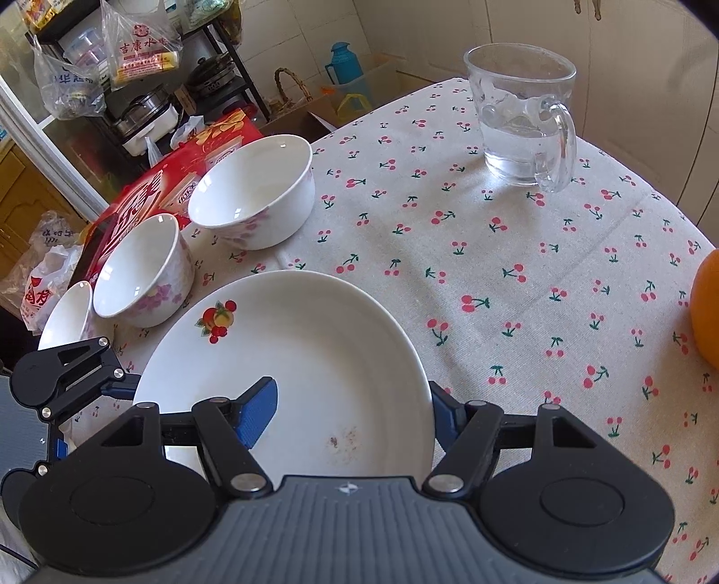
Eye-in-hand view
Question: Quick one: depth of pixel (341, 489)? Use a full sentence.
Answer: Along the camera's viewing axis, pixel (341, 489) is 5.5 centimetres out.

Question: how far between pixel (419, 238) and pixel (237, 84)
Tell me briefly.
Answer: Straight-line distance, pixel (419, 238) to pixel (237, 84): 127.7 centimetres.

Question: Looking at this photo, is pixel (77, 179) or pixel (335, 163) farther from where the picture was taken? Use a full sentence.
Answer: Between pixel (335, 163) and pixel (77, 179), the one that lies farther from the camera is pixel (77, 179).

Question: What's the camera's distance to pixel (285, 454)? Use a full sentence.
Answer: Relative to the camera, pixel (285, 454) sits at a depth of 14.5 centimetres.

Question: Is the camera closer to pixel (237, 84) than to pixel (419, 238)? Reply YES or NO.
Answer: NO

